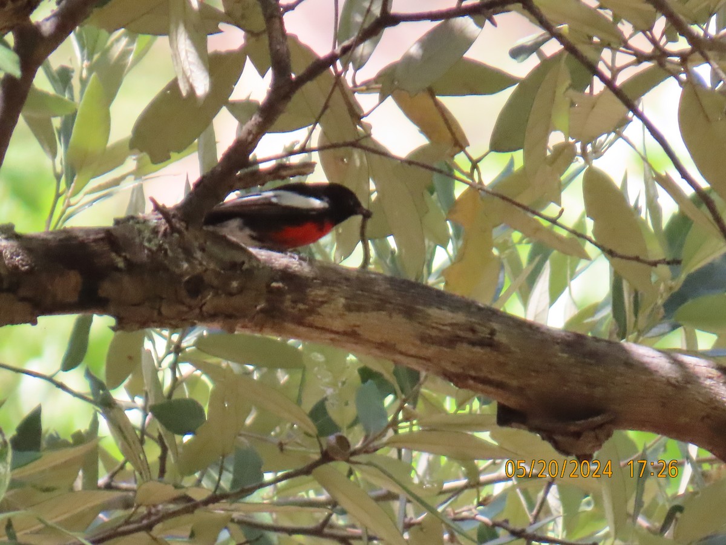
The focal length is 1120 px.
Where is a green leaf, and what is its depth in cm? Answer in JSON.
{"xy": [400, 212], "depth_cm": 58.2}
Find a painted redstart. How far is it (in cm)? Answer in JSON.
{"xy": [285, 214], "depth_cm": 74.6}
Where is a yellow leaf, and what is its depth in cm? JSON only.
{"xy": [472, 250], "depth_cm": 59.4}
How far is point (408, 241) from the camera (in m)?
0.581
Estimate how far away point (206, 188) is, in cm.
52.1
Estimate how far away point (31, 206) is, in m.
0.984
